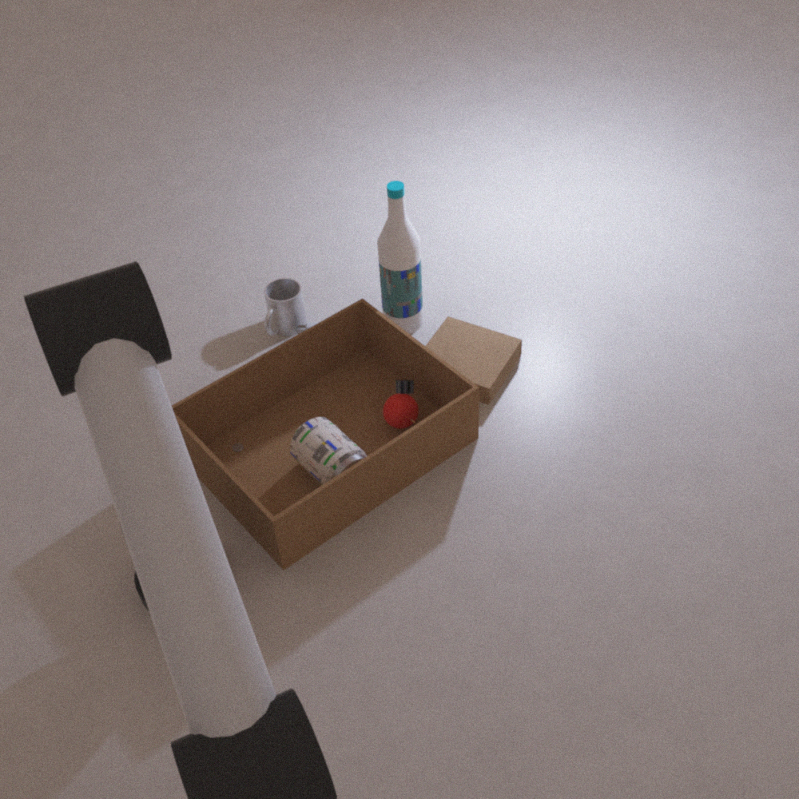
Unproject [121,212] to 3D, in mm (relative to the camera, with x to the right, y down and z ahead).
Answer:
(-606, -409, 2188)

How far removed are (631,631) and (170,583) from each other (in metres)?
0.766

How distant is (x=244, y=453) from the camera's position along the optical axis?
1.674 m

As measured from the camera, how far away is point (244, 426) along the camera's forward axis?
171.8cm

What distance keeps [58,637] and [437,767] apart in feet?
1.898

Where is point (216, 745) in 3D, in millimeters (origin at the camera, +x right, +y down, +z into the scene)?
(-152, 287, 832)

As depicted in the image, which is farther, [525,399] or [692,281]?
[692,281]

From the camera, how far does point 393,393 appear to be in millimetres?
1756

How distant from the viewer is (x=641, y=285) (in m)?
1.934

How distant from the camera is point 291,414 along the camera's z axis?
1.732 m

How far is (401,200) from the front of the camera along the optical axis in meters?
1.686

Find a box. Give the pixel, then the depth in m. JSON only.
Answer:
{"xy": [477, 354], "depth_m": 1.761}

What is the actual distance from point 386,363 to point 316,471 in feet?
1.011

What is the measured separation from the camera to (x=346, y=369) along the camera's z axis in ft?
5.919

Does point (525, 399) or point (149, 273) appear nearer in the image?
point (525, 399)

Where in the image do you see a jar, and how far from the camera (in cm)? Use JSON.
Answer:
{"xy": [323, 449], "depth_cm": 156.5}

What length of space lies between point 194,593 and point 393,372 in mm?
956

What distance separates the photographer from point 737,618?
1.416m

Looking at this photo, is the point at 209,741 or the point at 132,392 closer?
the point at 209,741
